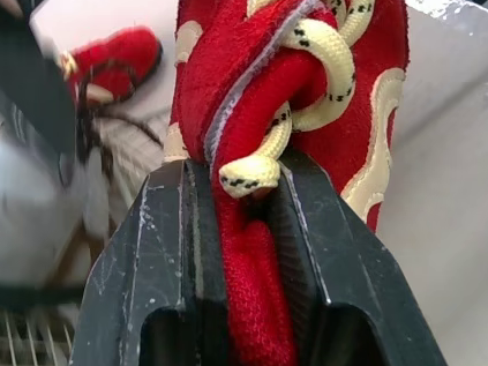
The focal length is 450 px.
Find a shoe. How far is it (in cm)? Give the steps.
Position in the image: (134, 47)
Edge pixels: (104, 40), (125, 98)
Apparent size = sqrt((125 - 104)**2 + (98 - 40)**2) = 62 px
True size ~ 5.7 cm
Distance from the camera = focal length * true size / apparent size = 450 * 5.7 / 62 = 41.4 cm
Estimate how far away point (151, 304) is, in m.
0.055
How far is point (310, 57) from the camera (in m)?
0.074
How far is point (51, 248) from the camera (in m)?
0.161
